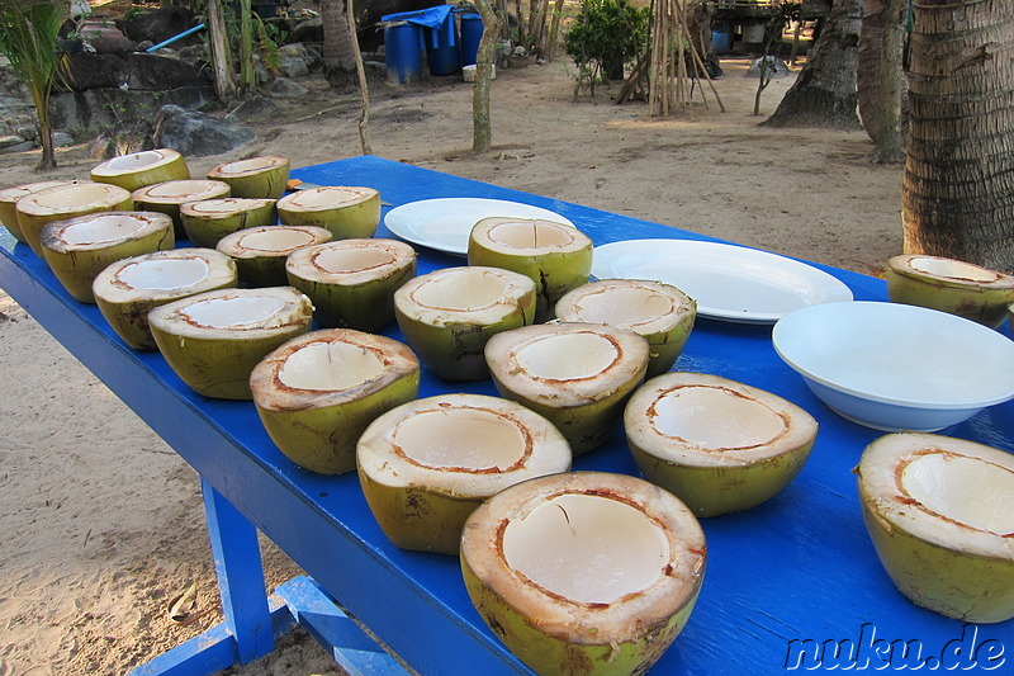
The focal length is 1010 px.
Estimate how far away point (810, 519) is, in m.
1.520
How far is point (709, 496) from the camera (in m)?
1.481
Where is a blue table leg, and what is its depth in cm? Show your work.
Location: (238, 576)
Edge pixels: (202, 477), (259, 656)
Apparent size = √((259 - 202)² + (656 - 477)²) = 188 px
True size ≈ 45.5 cm
Depth = focal length · true size / apparent size = 1010 · 45.5 / 188 = 244.4 cm
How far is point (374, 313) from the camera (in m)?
1.919
